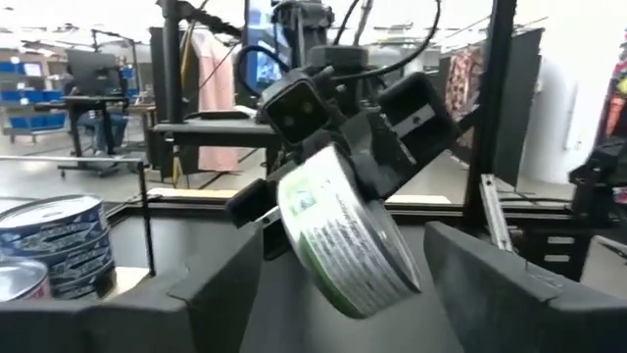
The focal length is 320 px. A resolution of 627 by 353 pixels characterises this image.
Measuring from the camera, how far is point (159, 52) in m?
3.12

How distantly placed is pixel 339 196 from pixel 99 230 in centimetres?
29.6

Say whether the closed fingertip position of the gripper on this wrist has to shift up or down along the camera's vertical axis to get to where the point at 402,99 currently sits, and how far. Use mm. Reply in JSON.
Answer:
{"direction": "up", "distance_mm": 77}

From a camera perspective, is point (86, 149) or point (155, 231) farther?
point (86, 149)

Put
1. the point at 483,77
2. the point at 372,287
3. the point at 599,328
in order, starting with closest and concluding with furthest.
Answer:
1. the point at 599,328
2. the point at 372,287
3. the point at 483,77

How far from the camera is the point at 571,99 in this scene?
11.489 feet

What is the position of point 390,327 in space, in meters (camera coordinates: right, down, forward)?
(0.084, 0.168, 0.357)

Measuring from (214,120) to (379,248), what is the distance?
114.4cm

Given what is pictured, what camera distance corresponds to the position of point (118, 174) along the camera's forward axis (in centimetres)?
389.8

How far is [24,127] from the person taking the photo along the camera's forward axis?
4.61 metres

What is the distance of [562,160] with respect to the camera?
362.2 centimetres

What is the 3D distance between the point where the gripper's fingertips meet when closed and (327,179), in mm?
35

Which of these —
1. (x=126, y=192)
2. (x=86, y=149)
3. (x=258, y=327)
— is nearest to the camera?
(x=258, y=327)

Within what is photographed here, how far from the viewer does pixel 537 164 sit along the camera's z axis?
3.85 m

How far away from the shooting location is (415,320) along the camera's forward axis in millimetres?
368

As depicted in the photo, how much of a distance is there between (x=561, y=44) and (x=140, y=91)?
5.38 meters

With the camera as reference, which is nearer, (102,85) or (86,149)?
(102,85)

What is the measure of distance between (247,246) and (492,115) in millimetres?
614

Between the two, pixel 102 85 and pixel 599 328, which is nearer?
pixel 599 328

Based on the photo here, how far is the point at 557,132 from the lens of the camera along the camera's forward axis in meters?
3.63

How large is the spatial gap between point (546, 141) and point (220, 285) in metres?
4.63

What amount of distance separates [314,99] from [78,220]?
0.815 feet

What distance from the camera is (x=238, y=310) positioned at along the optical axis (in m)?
0.08

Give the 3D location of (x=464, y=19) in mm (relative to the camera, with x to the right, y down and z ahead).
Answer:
(2040, -2200, 4321)

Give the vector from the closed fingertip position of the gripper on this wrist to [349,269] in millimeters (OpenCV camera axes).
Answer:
(3, 17, 19)

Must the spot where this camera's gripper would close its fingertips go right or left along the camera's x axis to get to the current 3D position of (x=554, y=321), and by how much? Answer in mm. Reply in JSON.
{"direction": "right", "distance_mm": 32}

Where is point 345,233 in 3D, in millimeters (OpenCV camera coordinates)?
(12, 22, 128)
